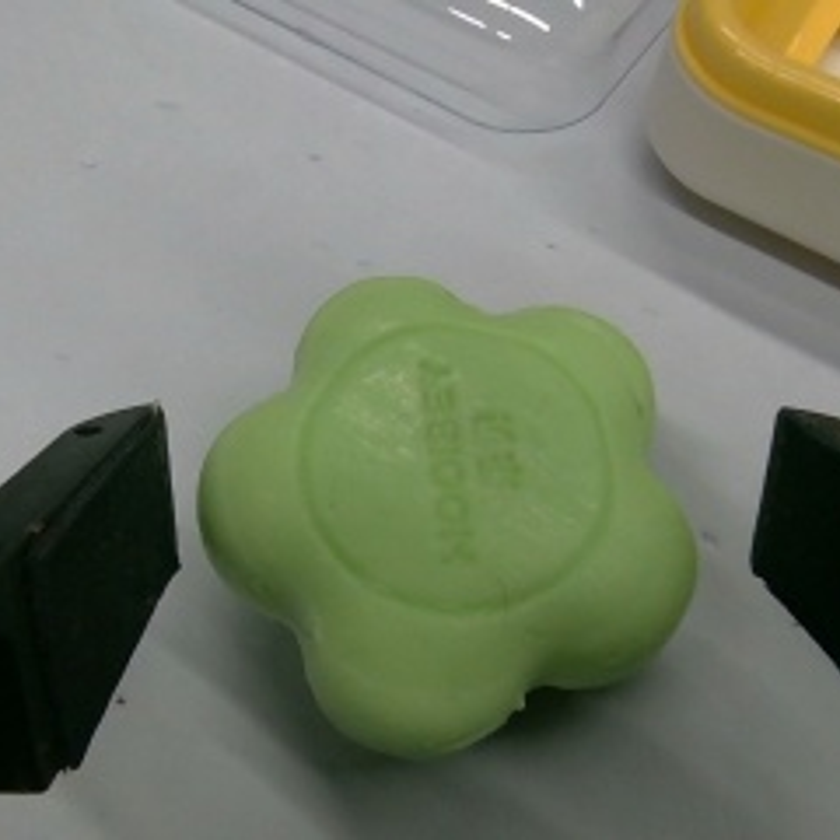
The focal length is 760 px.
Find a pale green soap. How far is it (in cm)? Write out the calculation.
Pixel: (449, 512)
Opposite edges: (237, 587), (653, 412)
Size in the image = sqrt((653 - 237)^2 + (587 - 412)^2) = 451 px
Physical size ≈ 5.9 cm
Depth = focal length * physical size / size in the image = 760 * 5.9 / 451 = 9.9 cm
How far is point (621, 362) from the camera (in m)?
0.10
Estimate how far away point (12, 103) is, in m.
0.17
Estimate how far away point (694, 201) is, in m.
0.16
